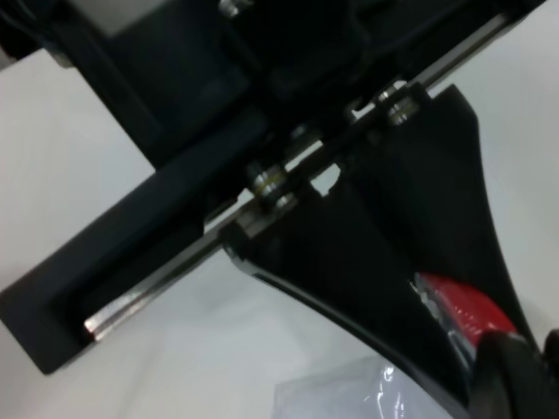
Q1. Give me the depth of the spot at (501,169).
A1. 35.6cm

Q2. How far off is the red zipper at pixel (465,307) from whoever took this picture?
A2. 12.0cm

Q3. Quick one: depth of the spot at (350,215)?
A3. 12.9cm

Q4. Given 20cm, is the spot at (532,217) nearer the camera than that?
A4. No

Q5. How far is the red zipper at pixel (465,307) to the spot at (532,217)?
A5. 23.4cm

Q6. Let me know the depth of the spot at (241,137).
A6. 11.9cm

